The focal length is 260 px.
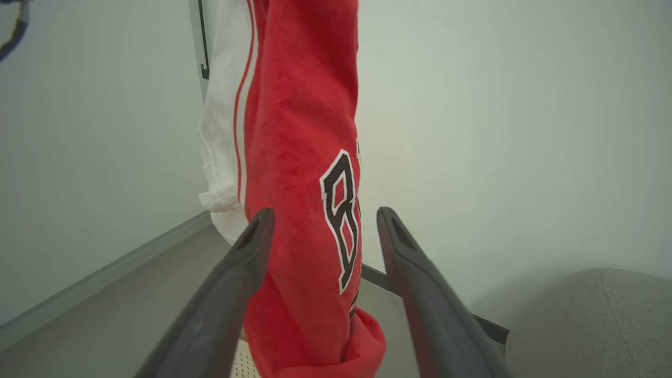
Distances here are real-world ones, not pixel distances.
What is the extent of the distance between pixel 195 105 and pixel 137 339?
1.956ft

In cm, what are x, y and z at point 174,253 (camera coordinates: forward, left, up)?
(77.7, 49.7, -12.8)

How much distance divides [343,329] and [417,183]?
0.454m

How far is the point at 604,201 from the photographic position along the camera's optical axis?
0.404 meters

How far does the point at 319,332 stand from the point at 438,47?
0.481 metres

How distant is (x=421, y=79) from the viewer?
467 millimetres

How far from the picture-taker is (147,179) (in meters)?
0.652

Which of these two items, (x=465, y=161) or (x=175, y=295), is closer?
(x=465, y=161)

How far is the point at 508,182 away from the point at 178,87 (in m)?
0.779

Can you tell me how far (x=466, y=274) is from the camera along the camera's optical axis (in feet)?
1.929

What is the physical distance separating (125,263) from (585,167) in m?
0.994

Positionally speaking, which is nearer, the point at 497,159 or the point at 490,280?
the point at 497,159

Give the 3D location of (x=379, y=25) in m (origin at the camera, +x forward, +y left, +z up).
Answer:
(0.463, -0.071, 0.333)

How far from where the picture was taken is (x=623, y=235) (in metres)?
0.407

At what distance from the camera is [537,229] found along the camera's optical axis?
0.474m

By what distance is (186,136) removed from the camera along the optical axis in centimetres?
70.5

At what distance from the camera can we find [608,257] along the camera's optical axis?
0.431 m

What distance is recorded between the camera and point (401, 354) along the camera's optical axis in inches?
23.52

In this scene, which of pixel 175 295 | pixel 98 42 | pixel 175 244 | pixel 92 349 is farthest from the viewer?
pixel 175 244

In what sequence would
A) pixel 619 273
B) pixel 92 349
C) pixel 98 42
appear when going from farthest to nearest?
1. pixel 92 349
2. pixel 98 42
3. pixel 619 273

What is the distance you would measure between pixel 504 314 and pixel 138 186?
92.2 centimetres

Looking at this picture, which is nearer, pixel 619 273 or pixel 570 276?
pixel 619 273

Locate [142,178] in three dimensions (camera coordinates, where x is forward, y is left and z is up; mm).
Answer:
(640, 493, 80)
